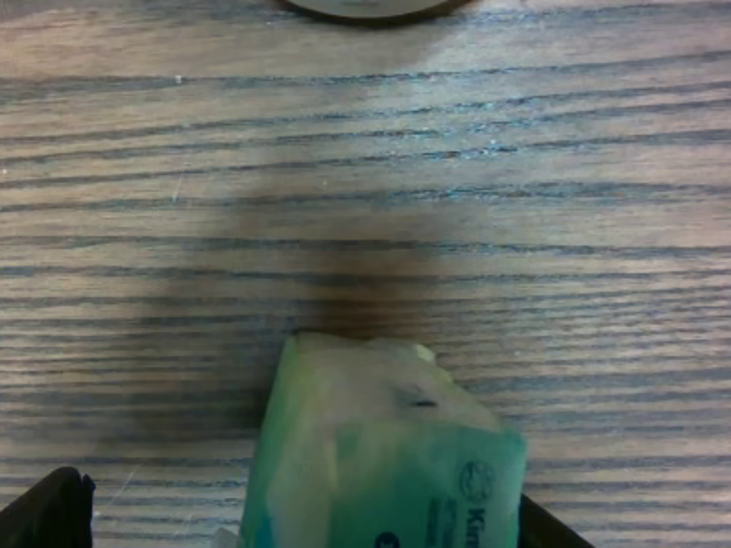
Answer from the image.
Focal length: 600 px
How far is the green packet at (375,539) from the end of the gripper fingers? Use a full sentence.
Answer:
The distance separating the green packet at (375,539) from the fingertips is 34 mm.
